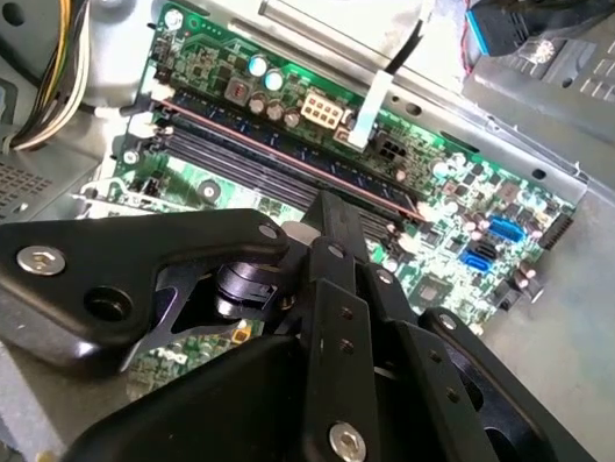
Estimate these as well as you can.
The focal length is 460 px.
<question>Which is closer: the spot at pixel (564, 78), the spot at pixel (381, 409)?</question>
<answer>The nearer one is the spot at pixel (381, 409).</answer>
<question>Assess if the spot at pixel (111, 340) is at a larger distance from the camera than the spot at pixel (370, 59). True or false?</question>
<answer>false</answer>
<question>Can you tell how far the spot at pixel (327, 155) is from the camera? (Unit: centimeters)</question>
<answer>It's roughly 23.3 cm from the lens.</answer>
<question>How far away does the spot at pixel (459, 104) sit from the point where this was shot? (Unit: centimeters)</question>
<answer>Its depth is about 24.6 cm.</answer>
